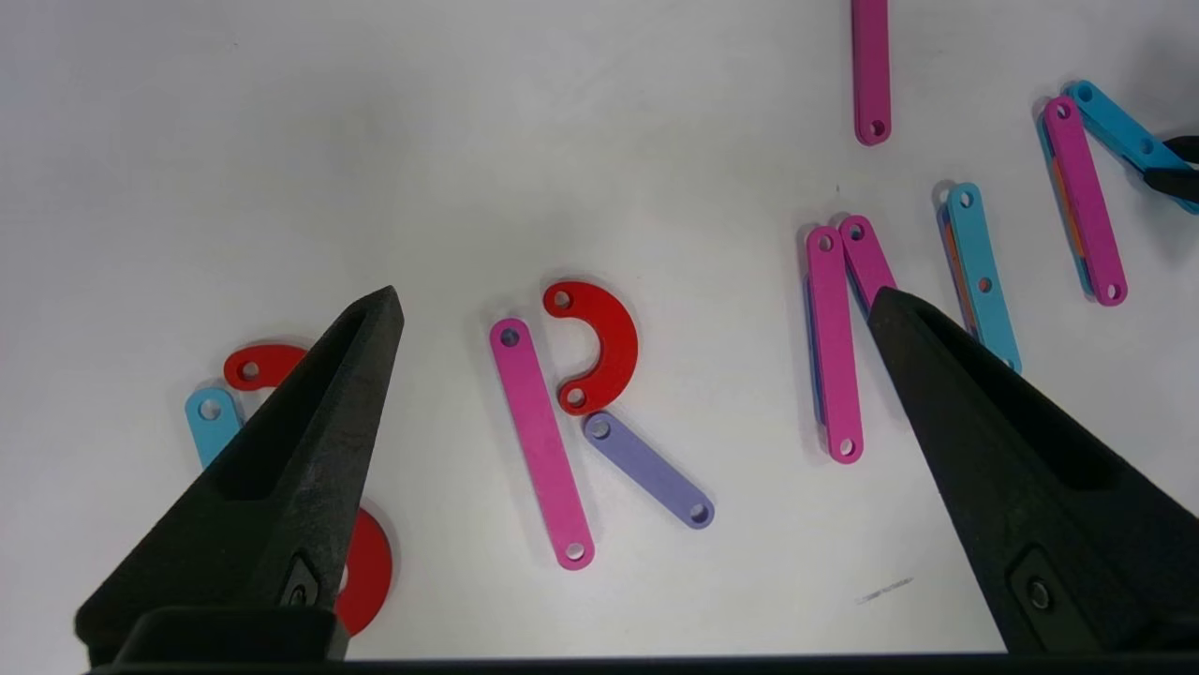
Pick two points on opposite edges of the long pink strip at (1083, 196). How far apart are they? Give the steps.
Actual size ≈ 13.0 cm
Edge pixels: (1056, 98), (1114, 305)
Apparent size = sqrt((1114 - 1056)^2 + (305 - 98)^2) = 215 px
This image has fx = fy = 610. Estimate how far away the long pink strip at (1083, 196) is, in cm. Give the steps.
Depth = focal length * actual size / apparent size = 610 * 13.0 / 215 = 36.9 cm
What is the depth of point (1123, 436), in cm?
37.5
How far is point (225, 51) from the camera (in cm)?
28.5
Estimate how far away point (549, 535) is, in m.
0.312
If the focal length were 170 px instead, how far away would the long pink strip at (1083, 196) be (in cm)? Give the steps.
Depth = focal length * actual size / apparent size = 170 * 13.0 / 215 = 10.3 cm
